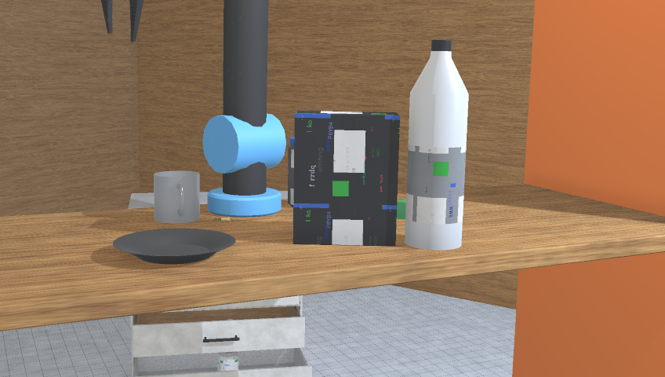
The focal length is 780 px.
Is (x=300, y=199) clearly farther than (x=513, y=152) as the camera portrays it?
No

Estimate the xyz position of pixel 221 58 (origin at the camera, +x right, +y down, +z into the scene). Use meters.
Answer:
(-0.648, -0.758, 4.574)

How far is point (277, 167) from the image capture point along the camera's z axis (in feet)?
14.606

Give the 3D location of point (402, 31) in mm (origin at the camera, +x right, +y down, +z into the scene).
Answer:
(351, -786, 3914)

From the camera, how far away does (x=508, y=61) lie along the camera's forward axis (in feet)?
11.933

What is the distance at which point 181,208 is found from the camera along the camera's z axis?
1.294m

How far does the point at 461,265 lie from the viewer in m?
1.144

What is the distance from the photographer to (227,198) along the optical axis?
1.388 meters

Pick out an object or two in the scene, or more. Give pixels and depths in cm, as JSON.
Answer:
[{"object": "box", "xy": [346, 177], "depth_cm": 118.0}, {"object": "mug", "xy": [176, 196], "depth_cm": 132.2}]

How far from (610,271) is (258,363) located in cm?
170.6

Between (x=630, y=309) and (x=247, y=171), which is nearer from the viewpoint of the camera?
(x=247, y=171)

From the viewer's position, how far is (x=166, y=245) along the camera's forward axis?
115.7 centimetres

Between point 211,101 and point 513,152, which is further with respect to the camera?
point 211,101

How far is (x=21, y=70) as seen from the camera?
4.262 metres

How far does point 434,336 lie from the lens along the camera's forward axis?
11.087ft

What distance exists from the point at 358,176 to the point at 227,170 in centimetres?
30.8

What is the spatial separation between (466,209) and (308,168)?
17.72 inches

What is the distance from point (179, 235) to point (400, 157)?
2895mm
